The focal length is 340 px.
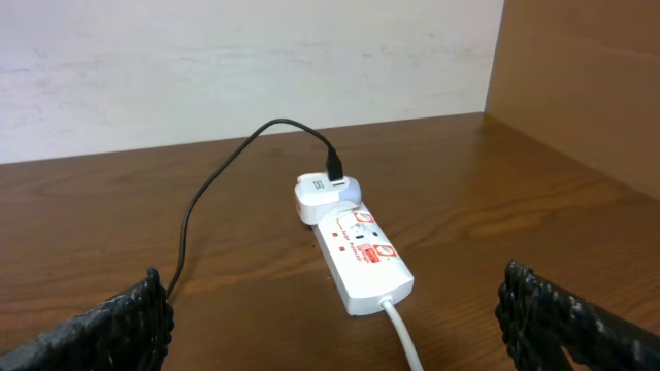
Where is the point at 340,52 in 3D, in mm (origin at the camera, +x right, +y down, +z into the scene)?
(24, -226, 571)

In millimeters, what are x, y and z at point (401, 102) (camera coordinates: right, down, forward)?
(145, -158, 649)

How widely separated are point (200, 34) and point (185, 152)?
185 mm

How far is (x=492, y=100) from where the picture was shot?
675mm

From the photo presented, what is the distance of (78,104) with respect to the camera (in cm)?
50.8

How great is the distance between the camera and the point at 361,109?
0.636 m

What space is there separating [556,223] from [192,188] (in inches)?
18.13

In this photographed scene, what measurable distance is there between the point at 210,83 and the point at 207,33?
3.00 inches

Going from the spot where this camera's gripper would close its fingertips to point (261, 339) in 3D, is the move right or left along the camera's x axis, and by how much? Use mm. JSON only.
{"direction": "left", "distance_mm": 52}

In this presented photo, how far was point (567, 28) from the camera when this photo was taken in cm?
49.1

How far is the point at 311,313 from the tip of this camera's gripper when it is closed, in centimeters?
20.6

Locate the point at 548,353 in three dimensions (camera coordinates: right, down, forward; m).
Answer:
(0.047, 0.036, 0.071)

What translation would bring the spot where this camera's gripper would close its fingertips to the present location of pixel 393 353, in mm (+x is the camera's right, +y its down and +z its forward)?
(51, 95, 160)

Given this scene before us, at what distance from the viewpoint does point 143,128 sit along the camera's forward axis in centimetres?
55.0

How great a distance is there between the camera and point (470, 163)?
51.8 centimetres

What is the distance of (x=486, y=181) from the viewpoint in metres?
0.470

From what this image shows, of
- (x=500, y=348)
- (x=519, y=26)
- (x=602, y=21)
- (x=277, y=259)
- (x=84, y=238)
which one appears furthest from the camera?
(x=519, y=26)

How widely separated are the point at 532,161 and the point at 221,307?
1.632 ft

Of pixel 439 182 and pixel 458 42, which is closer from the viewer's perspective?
pixel 439 182

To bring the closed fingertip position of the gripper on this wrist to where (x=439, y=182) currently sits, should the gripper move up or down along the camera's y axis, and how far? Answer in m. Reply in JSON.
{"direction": "up", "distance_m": 0.036}

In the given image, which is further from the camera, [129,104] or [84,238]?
[129,104]

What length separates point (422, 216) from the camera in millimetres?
403

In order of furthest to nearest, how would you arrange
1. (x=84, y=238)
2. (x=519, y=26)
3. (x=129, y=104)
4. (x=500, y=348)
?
(x=519, y=26), (x=129, y=104), (x=84, y=238), (x=500, y=348)

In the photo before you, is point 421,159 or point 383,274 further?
point 421,159

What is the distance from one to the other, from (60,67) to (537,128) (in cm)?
76.1

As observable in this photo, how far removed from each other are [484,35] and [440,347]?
22.99 inches

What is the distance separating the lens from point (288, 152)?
549 millimetres
